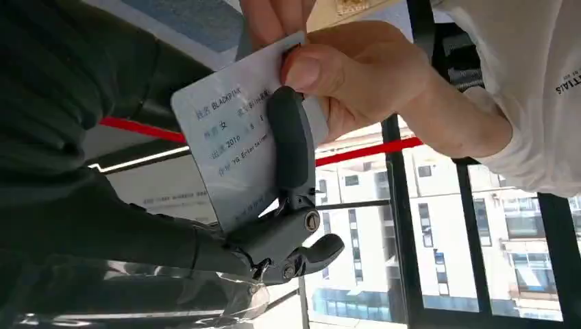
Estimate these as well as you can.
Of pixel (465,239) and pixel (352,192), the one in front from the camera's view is pixel (465,239).
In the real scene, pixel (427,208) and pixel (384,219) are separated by fifty centimetres, point to point.
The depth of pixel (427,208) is three hundred twenty-two centimetres.
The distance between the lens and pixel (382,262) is three hundred forty-one centimetres.
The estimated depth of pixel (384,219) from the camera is three hundred forty-seven centimetres.
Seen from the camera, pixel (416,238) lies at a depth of three hundred twenty-two centimetres.
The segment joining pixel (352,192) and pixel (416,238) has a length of ninety centimetres.
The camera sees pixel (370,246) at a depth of three hundred fifty centimetres.
